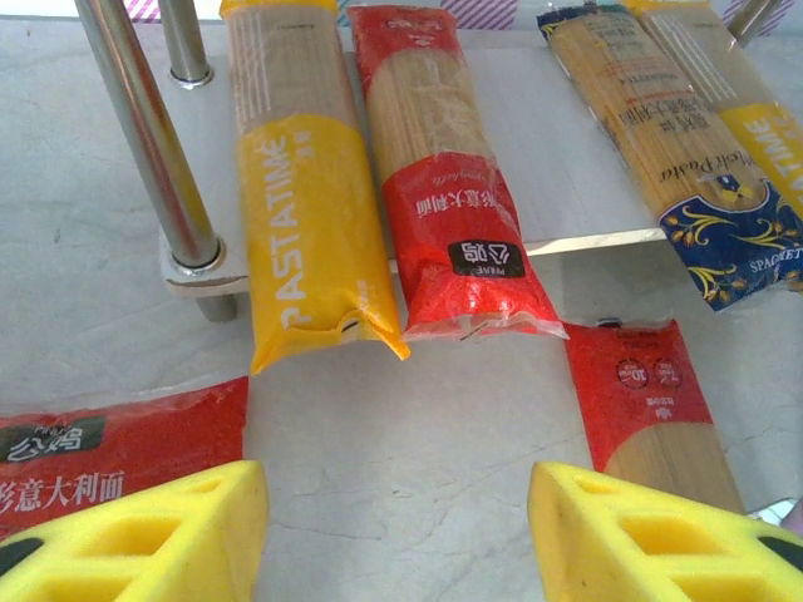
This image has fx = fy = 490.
TCP to the dark label seen at (474, 257) along tool axis - 163 millimetres
the red pack seen at (73, 460) left or right of hand - left
the yellow spaghetti pack seen at (321, 291) horizontal side vs hand - left
